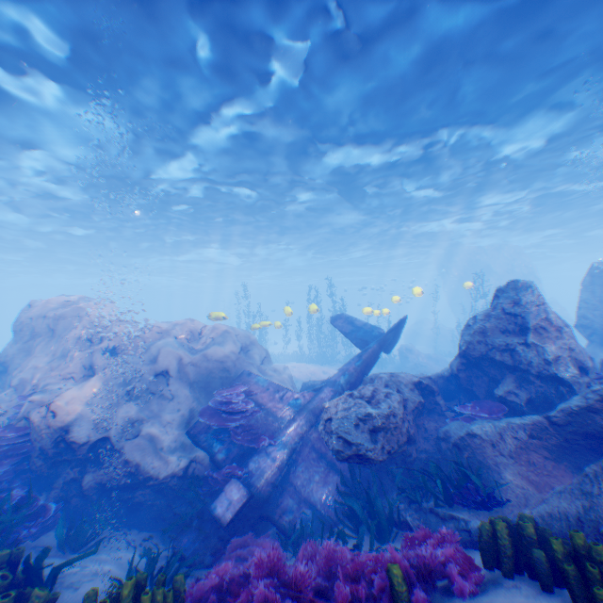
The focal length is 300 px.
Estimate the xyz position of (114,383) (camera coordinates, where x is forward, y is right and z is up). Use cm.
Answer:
(877, -544, -240)

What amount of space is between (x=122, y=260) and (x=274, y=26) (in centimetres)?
3930

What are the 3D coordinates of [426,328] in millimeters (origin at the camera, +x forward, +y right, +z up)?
(39438, 16330, -3512)

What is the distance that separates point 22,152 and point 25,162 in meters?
1.15

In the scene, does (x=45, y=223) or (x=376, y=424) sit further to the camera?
(x=45, y=223)

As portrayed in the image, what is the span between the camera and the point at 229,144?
47.6 ft

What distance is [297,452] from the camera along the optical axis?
26.0 ft

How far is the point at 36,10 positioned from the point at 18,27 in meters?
1.01

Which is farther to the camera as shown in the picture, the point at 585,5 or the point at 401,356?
the point at 401,356

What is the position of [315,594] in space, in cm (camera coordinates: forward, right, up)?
(402, 18, -390)

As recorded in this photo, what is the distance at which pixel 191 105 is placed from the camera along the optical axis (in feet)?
38.7

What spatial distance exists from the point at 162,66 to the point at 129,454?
1188cm

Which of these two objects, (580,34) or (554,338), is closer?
(554,338)

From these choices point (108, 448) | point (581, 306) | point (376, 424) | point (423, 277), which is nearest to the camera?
point (376, 424)

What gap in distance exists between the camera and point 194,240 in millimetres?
31547

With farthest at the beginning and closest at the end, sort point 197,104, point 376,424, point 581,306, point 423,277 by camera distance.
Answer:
point 423,277 → point 581,306 → point 197,104 → point 376,424

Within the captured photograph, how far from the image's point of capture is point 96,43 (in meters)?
9.11

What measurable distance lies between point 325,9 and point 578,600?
12308 millimetres

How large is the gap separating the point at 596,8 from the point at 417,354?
21772 mm

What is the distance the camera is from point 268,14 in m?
8.38

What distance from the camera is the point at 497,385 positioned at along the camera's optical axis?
25.9 ft

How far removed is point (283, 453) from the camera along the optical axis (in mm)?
7762

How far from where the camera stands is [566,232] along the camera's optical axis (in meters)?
32.3
